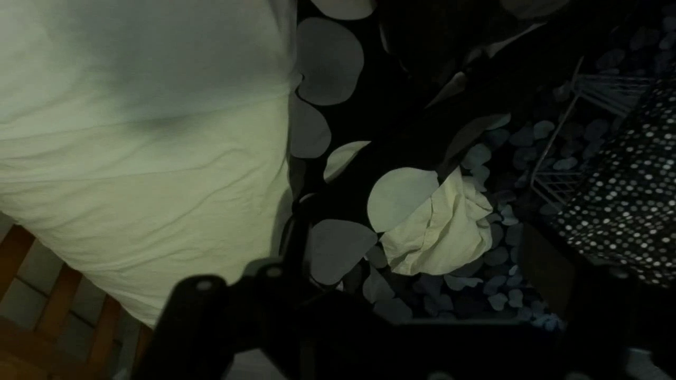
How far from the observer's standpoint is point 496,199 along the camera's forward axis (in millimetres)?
707

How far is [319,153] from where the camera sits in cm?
50.7

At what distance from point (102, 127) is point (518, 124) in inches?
23.55

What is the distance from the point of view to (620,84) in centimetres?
61.7

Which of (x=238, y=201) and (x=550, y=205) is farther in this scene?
(x=550, y=205)

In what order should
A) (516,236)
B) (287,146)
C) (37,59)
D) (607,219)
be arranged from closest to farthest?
(607,219) < (37,59) < (287,146) < (516,236)

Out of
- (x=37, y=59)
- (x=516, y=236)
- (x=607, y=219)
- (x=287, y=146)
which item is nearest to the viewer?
(x=607, y=219)

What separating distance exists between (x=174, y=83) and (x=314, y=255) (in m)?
0.281

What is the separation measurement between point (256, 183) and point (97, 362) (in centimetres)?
38.5

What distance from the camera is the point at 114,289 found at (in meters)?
0.643

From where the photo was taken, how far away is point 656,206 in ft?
0.964

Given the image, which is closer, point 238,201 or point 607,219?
point 607,219

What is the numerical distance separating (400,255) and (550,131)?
1.082 feet

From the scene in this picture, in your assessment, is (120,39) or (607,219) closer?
(607,219)

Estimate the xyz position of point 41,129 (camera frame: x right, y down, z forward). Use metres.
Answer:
(-0.353, -0.074, 0.459)

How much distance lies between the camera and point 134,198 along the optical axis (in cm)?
54.0

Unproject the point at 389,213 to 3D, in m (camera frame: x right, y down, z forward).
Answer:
(0.062, 0.028, 0.487)

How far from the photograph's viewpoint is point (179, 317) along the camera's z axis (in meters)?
0.094

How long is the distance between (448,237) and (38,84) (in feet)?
1.896

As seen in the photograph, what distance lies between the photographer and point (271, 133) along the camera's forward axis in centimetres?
54.2

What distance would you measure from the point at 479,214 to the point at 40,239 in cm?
66.7

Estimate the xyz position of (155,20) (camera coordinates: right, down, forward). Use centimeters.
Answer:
(-20.5, -19.1, 43.1)

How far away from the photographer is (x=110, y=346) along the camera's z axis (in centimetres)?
66.4
